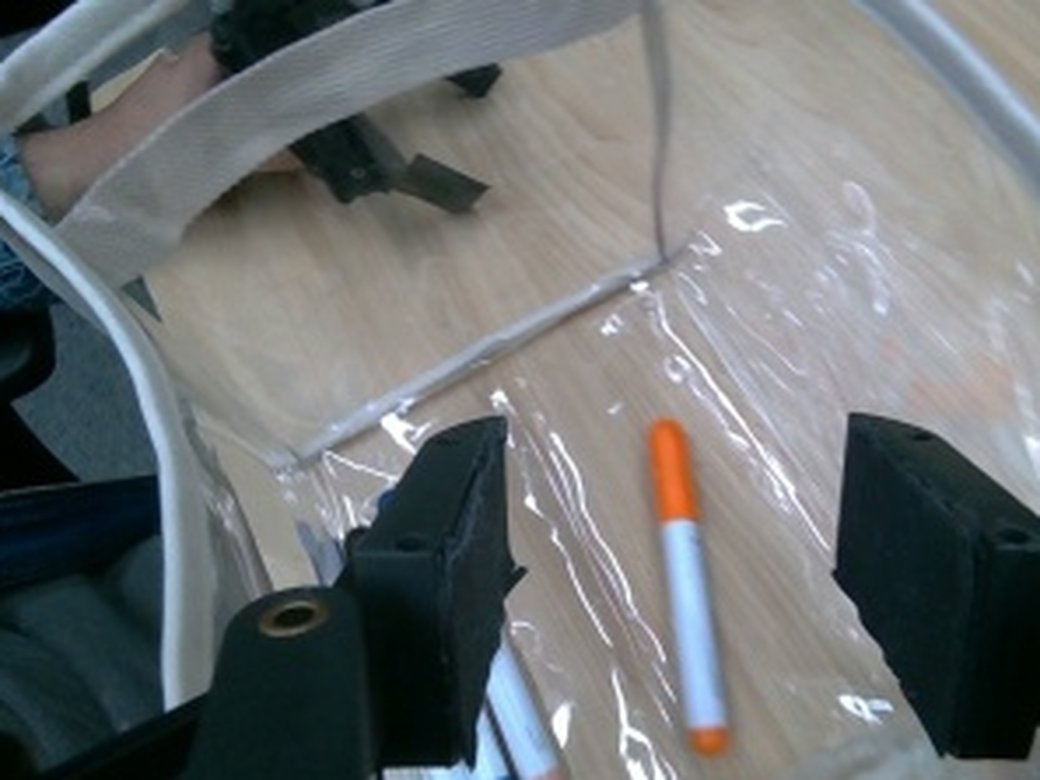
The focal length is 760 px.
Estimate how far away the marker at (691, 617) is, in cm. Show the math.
Real size ≈ 13.3 cm
Opposite edges: (664, 420), (710, 752)
Size in the image = sqrt((710 - 664)^2 + (752 - 420)^2) = 335 px
Depth = focal length * real size / size in the image = 760 * 13.3 / 335 = 30.2 cm
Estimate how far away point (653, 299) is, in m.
0.37
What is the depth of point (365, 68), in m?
0.23
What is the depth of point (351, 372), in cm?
36.5
